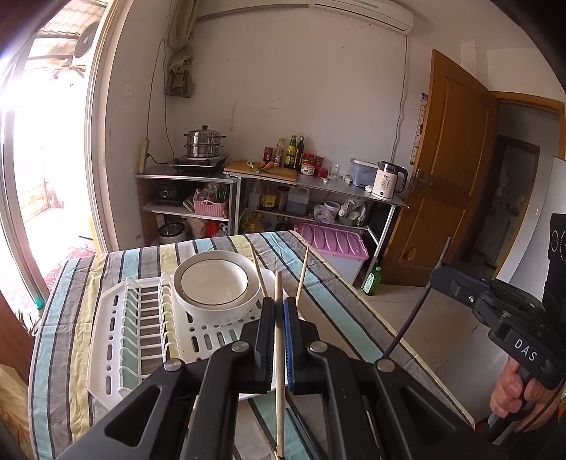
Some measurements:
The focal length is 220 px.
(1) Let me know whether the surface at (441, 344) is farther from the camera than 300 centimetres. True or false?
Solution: False
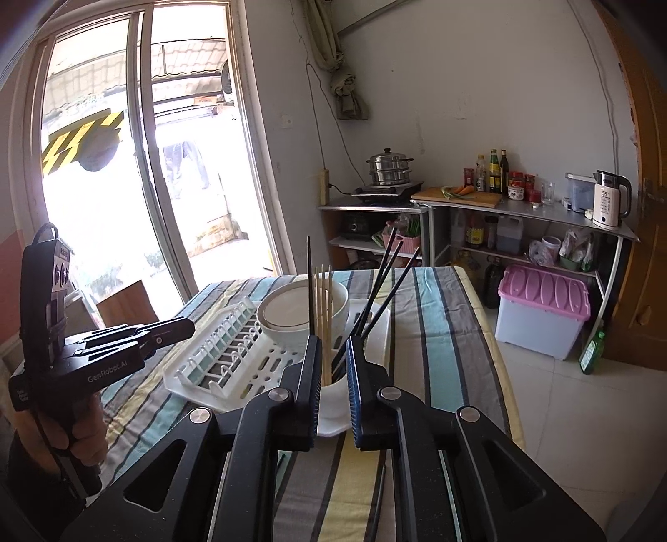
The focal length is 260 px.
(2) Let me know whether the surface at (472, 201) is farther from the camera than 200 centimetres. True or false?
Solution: False
